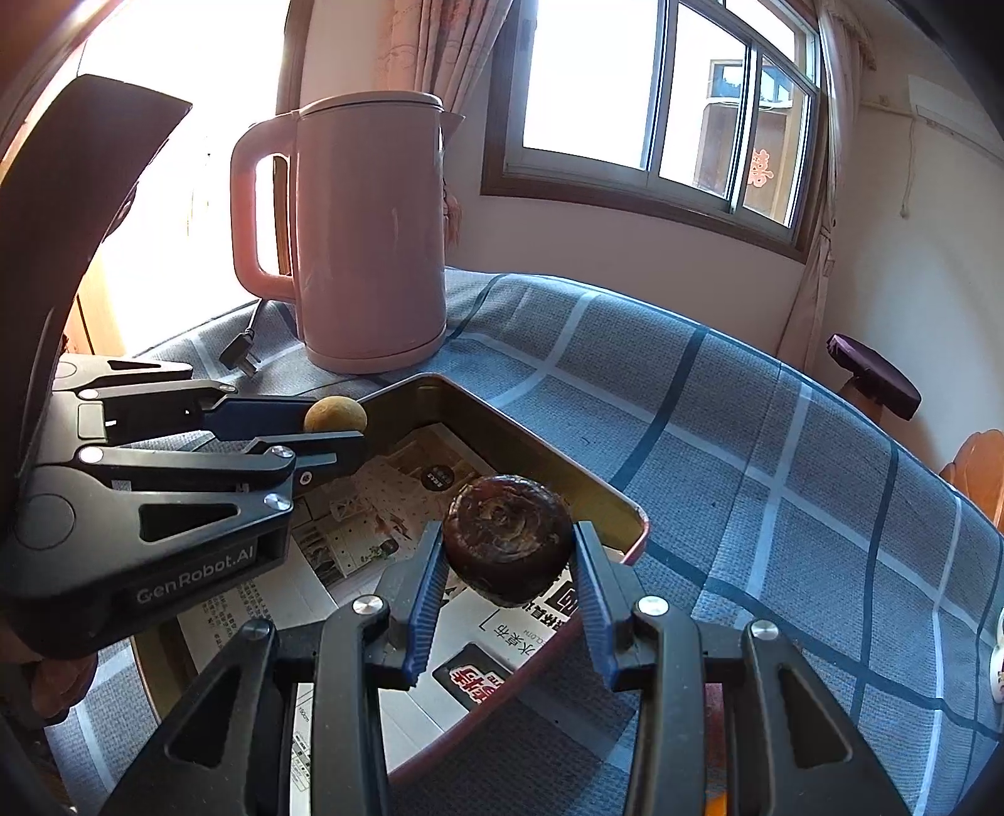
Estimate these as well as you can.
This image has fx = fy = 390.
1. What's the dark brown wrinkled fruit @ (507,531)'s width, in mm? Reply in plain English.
It's about 37 mm across.
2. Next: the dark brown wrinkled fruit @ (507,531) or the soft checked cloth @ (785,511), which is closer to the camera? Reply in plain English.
That's the dark brown wrinkled fruit.
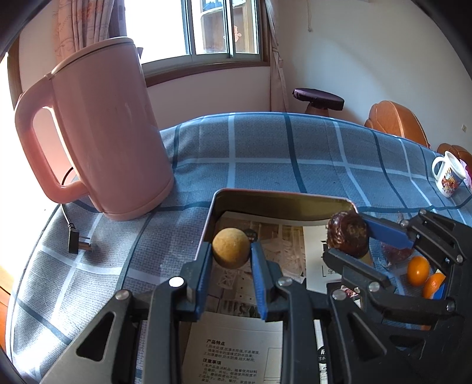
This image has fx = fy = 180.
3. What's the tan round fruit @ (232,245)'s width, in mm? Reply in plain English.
It's about 24 mm across.
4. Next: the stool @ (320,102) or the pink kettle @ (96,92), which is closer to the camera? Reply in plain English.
That's the pink kettle.
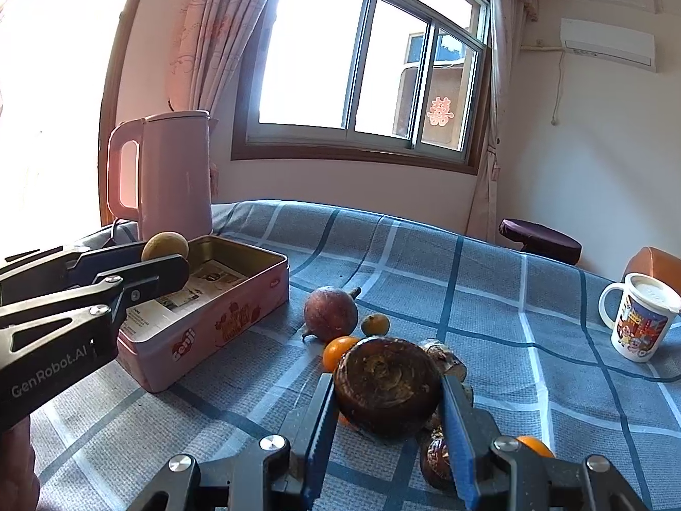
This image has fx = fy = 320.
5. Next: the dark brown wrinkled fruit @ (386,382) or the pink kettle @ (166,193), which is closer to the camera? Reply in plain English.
That's the dark brown wrinkled fruit.
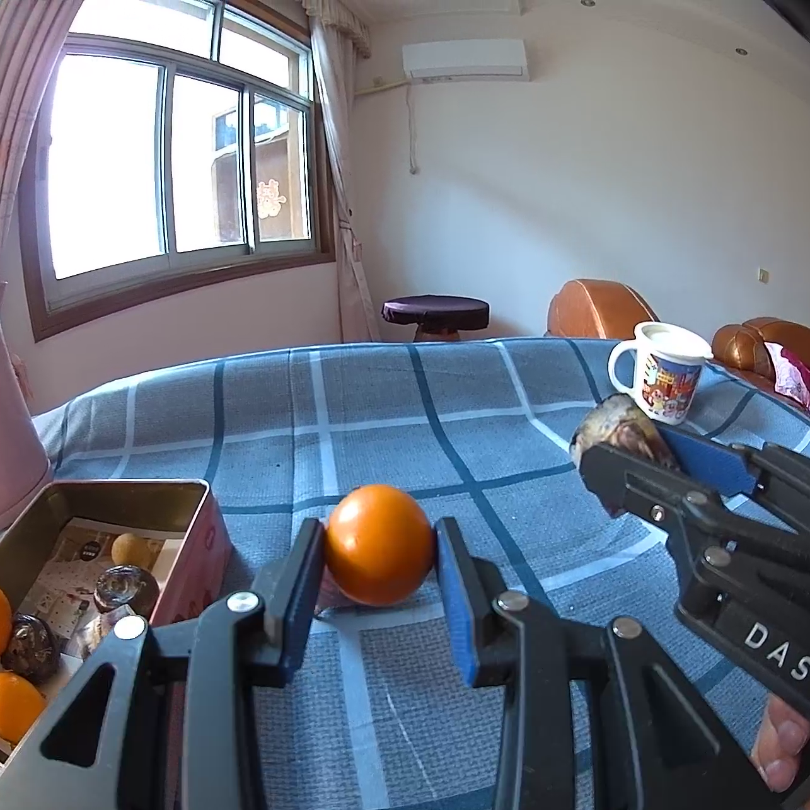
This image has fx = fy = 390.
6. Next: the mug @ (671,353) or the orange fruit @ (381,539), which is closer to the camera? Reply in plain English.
That's the orange fruit.
